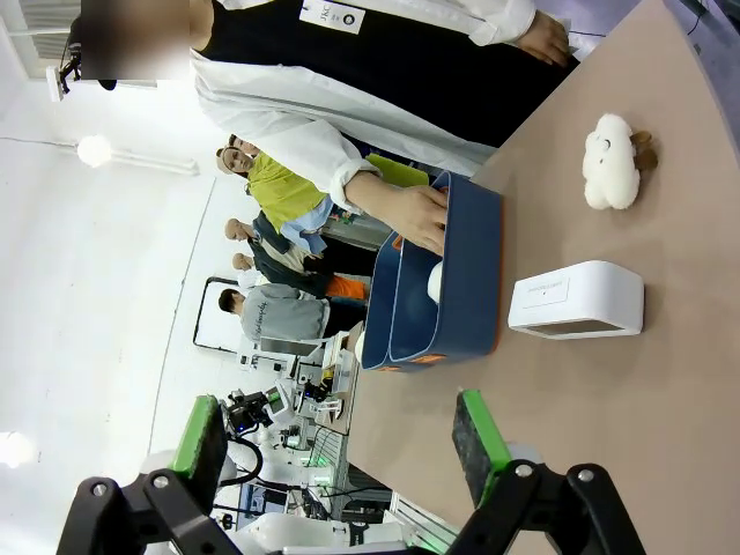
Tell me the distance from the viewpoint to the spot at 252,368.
5.008 metres.
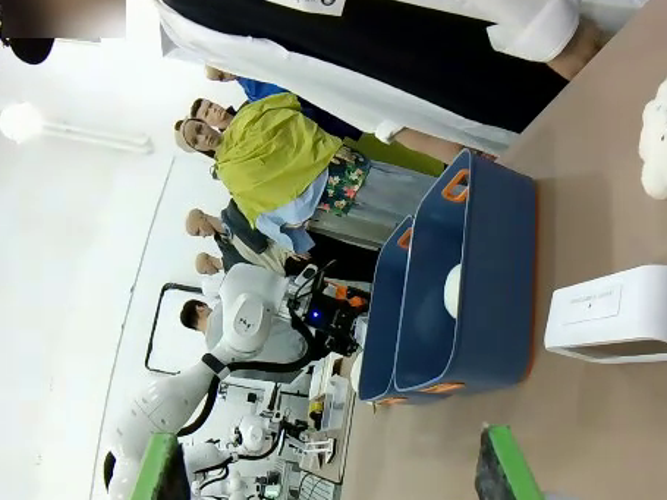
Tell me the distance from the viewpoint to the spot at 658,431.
0.317 metres.
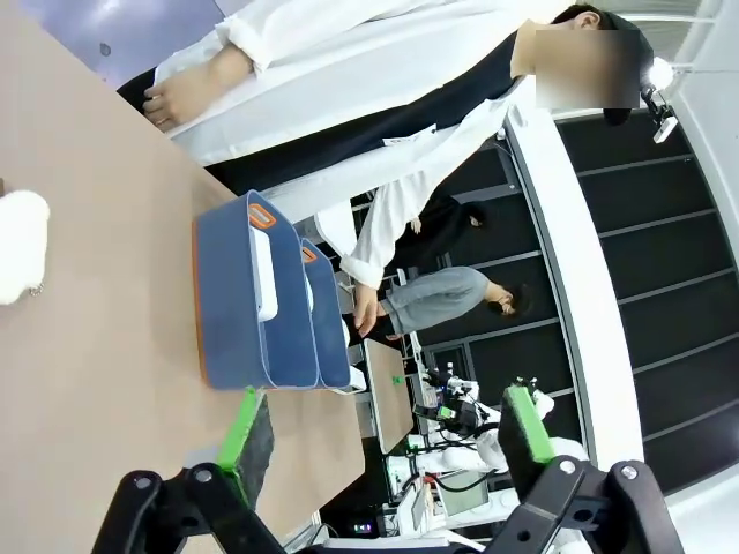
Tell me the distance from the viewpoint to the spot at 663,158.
3.674 metres.
